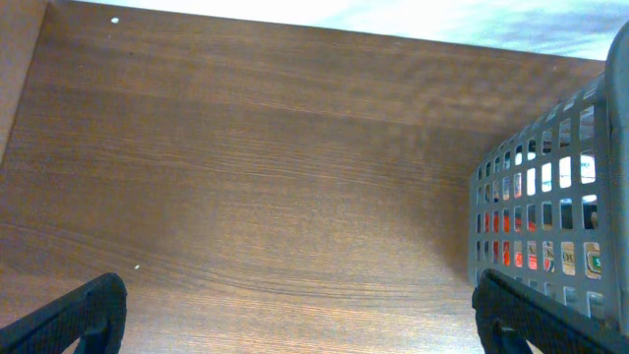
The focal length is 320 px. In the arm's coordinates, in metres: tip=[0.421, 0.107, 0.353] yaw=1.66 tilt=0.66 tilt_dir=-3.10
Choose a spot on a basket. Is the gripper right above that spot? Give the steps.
Basket: pixel (541, 236)
Going straight down, the gripper lands at: (305, 254)
Gap right in the picture ≈ 0.219 m
Gap up in the picture ≈ 0.023 m
Picture right, in the arm's axes = (cos(yaw), sin(yaw)) = (cos(1.66), sin(1.66)) = (-0.089, 0.996)
Picture up, in the arm's axes = (-sin(yaw), cos(yaw)) = (-0.996, -0.089)
Move = gap right × picture right + gap up × picture up = 0.219 × (-0.089, 0.996) + 0.023 × (-0.996, -0.089) = (-0.042, 0.216) m
New position = tip + move = (0.421, 0.107) + (-0.042, 0.216) = (0.379, 0.323) m
Length of the move = √((-0.042)² + 0.216²) = 0.220 m
Lined up (within 0.02 m)? 0.220 ≥ 0.02, so no
